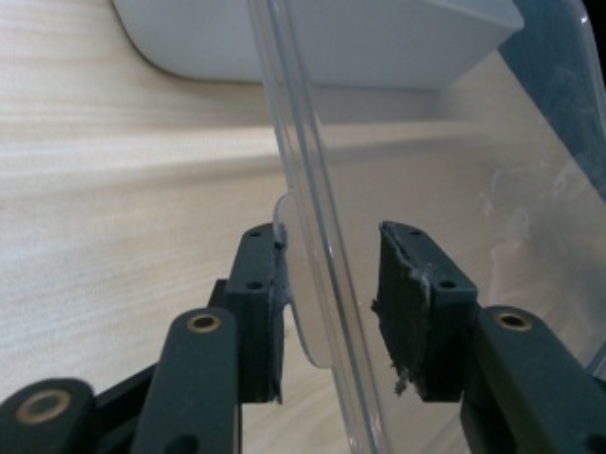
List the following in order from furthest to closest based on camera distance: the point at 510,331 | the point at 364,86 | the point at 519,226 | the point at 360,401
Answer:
the point at 519,226, the point at 364,86, the point at 360,401, the point at 510,331

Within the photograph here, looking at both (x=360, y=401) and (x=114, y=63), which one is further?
(x=114, y=63)

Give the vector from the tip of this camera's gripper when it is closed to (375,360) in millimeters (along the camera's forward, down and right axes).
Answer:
(-8, 27, 10)

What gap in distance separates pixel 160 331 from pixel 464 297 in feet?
0.37

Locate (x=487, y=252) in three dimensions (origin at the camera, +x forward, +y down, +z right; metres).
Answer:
(0.195, 0.012, 0.087)

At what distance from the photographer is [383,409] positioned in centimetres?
10.1

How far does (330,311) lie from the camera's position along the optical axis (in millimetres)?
97

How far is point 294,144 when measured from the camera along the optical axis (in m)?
0.10

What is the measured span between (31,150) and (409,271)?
0.15 meters

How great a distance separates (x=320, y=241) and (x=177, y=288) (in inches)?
3.33

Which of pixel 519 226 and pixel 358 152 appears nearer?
pixel 358 152

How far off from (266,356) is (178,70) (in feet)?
0.57

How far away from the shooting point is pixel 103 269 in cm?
14.8

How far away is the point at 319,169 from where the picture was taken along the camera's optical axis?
0.339 feet

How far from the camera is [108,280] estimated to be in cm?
14.8

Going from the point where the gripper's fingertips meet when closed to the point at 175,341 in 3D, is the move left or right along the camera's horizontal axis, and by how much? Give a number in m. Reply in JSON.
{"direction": "left", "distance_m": 0.029}

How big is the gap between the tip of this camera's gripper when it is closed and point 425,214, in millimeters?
77

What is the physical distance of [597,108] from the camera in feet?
0.97

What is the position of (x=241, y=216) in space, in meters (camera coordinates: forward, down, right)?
(0.194, -0.005, -0.029)

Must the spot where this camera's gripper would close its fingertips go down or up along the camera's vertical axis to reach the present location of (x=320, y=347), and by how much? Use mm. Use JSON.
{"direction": "down", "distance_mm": 21}

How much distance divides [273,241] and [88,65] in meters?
0.15

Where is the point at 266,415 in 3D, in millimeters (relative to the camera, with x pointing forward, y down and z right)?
(157, 72, -14)

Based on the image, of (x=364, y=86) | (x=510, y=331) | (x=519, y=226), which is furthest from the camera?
(x=519, y=226)

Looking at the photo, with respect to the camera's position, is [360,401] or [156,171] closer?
[360,401]

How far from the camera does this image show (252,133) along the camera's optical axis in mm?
225

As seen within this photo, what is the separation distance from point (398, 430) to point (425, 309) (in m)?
0.04

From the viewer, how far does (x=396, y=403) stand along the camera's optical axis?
10.4cm
